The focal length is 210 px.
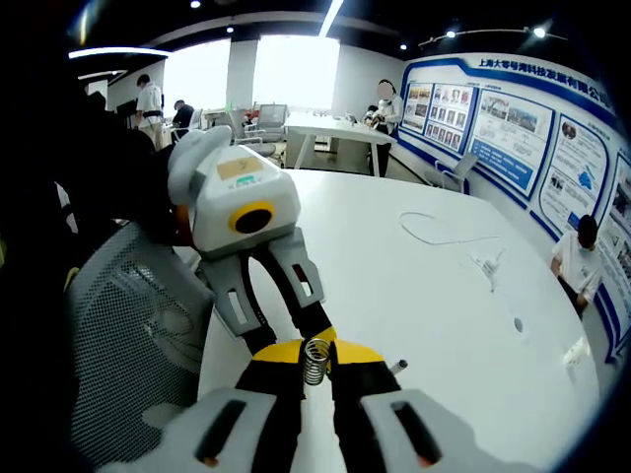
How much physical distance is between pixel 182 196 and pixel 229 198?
0.04 meters

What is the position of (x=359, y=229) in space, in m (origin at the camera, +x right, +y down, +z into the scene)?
(0.092, -0.033, 0.471)

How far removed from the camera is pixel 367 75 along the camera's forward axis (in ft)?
10.81

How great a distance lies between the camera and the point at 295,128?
1826 millimetres

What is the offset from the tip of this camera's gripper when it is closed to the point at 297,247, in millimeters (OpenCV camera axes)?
(-22, -58, 41)

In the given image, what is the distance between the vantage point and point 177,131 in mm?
2460

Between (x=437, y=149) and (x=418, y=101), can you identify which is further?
(x=418, y=101)

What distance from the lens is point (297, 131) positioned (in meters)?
1.85

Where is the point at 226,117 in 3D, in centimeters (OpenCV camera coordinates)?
(-200.0, -270.7, 355.0)

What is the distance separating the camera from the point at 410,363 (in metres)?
0.23

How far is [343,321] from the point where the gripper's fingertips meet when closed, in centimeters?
16.8

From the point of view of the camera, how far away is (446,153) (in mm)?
2524

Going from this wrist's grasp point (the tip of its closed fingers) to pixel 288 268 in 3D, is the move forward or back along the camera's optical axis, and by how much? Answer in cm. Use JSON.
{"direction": "forward", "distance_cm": 3.2}

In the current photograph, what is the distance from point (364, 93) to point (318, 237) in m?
4.61

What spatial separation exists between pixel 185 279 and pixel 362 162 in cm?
313.3

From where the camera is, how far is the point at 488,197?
1.82m

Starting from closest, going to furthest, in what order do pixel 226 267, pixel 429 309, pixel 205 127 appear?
pixel 226 267 < pixel 429 309 < pixel 205 127

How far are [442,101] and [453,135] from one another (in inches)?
27.57

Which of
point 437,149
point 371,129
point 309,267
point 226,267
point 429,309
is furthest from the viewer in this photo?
point 437,149

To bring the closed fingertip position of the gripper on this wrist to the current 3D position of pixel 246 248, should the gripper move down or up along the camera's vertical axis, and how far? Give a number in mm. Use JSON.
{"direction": "up", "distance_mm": 58}

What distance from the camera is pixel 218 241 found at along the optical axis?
119 millimetres

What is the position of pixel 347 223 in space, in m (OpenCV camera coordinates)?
(0.067, -0.048, 0.486)

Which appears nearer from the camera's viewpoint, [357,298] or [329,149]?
[357,298]

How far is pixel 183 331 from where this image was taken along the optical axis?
0.687ft

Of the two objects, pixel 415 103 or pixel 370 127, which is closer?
pixel 370 127

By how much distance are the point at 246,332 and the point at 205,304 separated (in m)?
0.18

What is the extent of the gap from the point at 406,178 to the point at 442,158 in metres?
0.78
